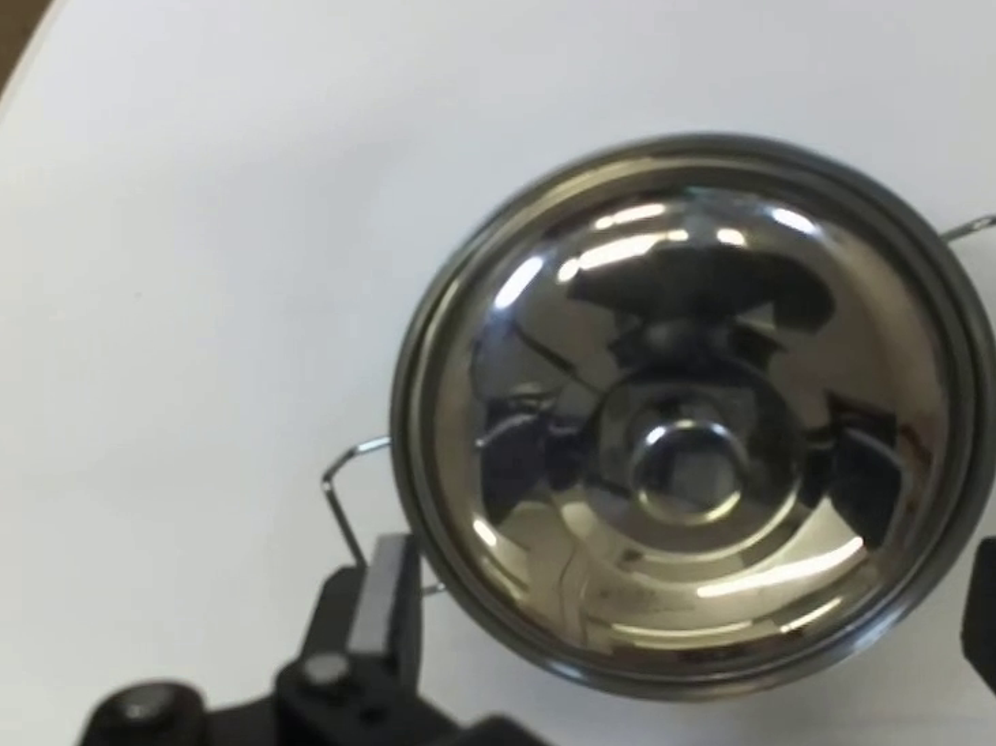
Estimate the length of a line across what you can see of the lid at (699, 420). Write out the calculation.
True size ~ 9.4 cm
Edges: (572, 165), (822, 666)
Size in pixels = sqrt((822 - 572)**2 + (666 - 165)**2) = 560 px
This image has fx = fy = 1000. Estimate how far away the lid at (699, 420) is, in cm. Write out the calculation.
Distance = focal length * true size / size in pixels = 1000 * 9.4 / 560 = 16.8 cm
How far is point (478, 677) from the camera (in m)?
0.24
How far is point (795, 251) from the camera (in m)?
0.15
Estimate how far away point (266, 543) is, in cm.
23.3
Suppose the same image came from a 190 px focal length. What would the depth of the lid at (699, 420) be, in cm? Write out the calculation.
Distance = focal length * true size / size in pixels = 190 * 9.4 / 560 = 3.2 cm
